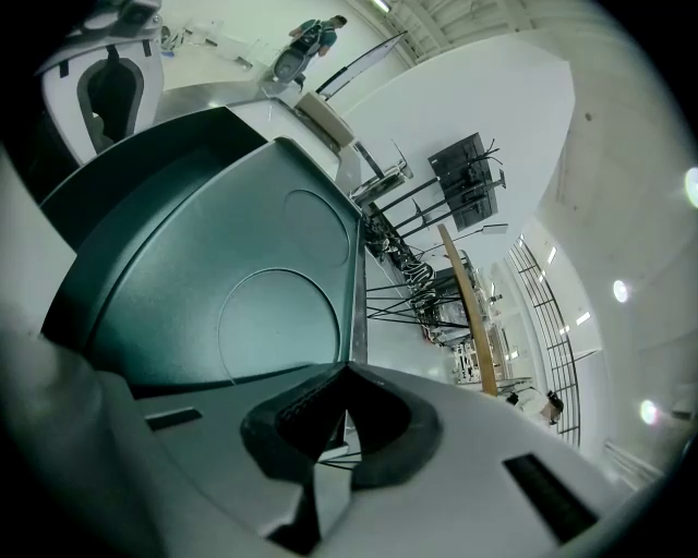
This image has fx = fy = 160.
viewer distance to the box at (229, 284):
7.4cm
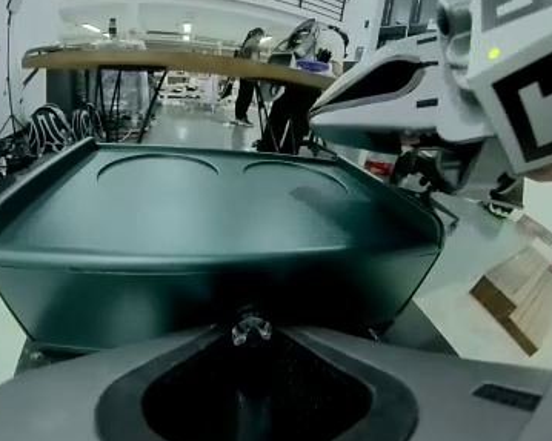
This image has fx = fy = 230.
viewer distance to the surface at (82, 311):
8.5cm
